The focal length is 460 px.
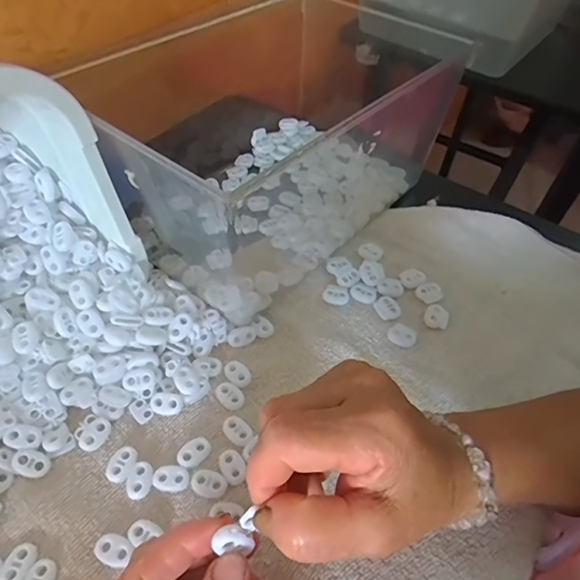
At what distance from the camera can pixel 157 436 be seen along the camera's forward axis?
0.306 m

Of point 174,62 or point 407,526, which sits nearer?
point 407,526

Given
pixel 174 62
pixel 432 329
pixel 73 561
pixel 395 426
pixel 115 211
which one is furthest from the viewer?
pixel 174 62

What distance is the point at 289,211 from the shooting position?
44.3 cm

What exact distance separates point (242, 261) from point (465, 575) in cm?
27.6

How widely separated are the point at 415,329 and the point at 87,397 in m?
0.249

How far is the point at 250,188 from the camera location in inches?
18.42

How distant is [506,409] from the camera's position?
27.2 cm

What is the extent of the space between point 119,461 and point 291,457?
0.532 ft

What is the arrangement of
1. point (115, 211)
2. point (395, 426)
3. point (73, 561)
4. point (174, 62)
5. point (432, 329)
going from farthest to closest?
point (174, 62)
point (432, 329)
point (115, 211)
point (73, 561)
point (395, 426)

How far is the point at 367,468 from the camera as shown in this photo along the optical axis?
182mm

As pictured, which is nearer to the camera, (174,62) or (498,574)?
(498,574)

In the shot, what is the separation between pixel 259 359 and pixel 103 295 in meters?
0.123

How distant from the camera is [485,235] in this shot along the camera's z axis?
0.429 m

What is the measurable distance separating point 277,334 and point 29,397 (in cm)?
17.5

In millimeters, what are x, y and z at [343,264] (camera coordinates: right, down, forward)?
(47, -23, 407)

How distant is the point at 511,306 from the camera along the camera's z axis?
39.2 centimetres

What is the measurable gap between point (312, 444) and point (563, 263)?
0.355 meters

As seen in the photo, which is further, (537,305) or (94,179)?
(537,305)

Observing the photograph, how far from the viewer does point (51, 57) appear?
0.402m

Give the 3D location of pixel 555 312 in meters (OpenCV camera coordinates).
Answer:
(0.227, 0.020, 0.389)

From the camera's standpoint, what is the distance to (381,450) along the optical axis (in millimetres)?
180

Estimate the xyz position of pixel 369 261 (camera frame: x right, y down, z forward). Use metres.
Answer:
(0.069, -0.025, 0.397)
